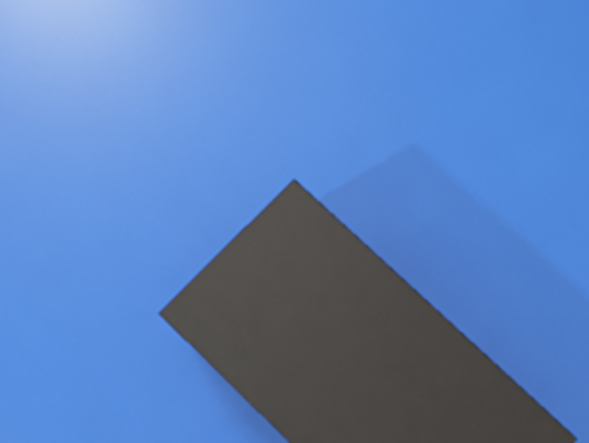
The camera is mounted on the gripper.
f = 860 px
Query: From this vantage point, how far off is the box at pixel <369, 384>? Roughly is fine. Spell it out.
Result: thirty-three centimetres
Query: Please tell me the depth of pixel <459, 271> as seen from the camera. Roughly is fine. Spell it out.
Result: thirty-nine centimetres
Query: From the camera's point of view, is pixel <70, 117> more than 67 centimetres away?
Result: no
